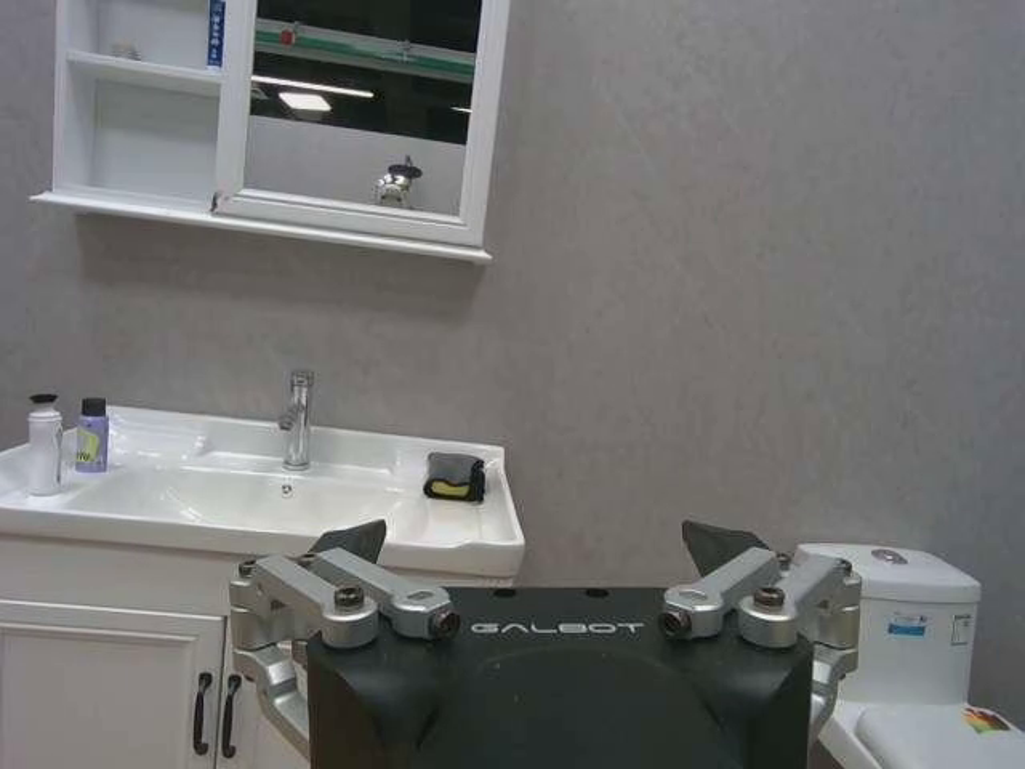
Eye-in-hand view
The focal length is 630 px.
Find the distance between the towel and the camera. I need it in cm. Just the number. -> 113.8
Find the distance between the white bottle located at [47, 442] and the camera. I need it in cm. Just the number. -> 89.6
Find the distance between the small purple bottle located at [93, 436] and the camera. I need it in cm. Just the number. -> 102.0
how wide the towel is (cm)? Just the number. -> 10.5
